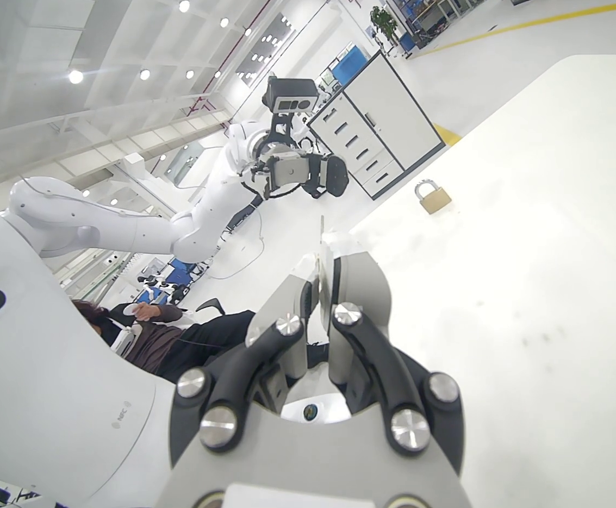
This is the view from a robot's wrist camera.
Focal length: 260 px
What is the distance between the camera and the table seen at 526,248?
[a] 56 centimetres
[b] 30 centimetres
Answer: [b]
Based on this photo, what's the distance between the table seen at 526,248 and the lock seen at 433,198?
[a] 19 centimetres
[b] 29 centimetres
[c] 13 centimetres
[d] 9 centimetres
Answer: [a]
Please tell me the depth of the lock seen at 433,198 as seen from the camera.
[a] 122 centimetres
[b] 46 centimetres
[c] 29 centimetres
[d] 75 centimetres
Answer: [b]
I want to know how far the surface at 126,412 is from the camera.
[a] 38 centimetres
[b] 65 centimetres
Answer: [a]
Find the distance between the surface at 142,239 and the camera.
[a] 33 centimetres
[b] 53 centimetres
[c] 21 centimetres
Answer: [b]
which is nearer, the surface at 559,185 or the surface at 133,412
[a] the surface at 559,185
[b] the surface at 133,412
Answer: [a]
